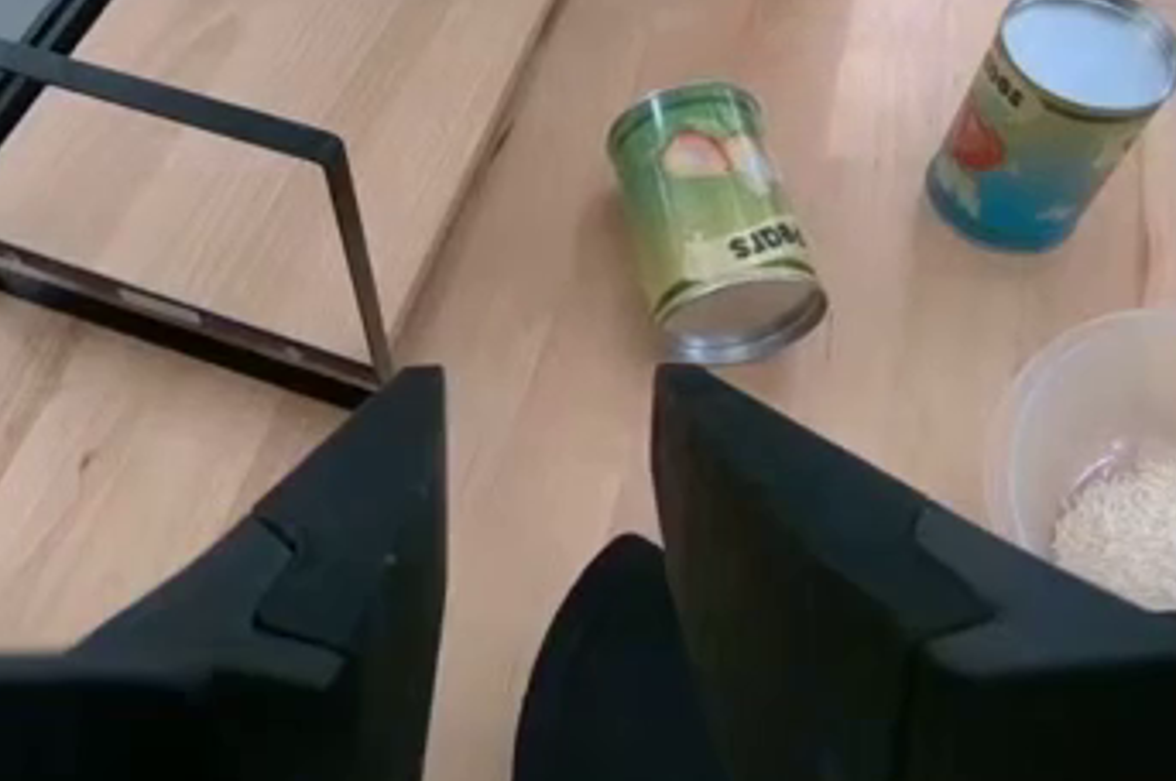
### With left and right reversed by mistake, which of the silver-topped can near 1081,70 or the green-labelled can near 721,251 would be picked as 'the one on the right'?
the green-labelled can

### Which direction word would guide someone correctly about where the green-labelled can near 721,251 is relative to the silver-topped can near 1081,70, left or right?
left

